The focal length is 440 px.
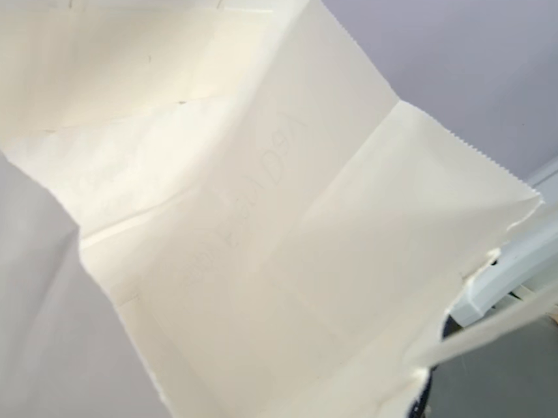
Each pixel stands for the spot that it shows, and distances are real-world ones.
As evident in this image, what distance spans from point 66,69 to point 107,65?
0.79 inches

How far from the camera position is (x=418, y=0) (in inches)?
22.47

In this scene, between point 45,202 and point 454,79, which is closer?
point 45,202

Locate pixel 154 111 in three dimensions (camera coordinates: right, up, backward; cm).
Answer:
(-6.3, 4.5, -21.6)

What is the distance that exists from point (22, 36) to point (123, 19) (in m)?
0.044

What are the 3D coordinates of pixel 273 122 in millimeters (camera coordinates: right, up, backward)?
(-6, 48, -280)

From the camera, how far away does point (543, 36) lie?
0.595m

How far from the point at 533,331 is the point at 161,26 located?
27.72 inches

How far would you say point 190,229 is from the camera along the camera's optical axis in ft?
1.033

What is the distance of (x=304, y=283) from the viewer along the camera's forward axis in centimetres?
28.9

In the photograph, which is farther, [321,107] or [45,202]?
[321,107]

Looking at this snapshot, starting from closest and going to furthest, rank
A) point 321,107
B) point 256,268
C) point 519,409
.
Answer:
1. point 321,107
2. point 256,268
3. point 519,409

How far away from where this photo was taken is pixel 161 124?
0.227 meters

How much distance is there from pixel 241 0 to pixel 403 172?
118 millimetres

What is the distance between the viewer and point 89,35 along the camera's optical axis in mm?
158

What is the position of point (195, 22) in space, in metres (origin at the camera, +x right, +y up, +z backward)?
(-0.040, 0.078, -0.205)

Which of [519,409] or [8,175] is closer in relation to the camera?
[8,175]

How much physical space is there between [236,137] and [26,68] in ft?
0.520

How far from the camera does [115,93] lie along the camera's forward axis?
185 mm

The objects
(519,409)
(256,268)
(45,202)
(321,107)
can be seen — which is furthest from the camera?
(519,409)

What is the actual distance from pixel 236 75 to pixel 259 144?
1.73 inches

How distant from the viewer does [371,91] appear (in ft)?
0.878

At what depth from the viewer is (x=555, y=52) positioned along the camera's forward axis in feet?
1.978
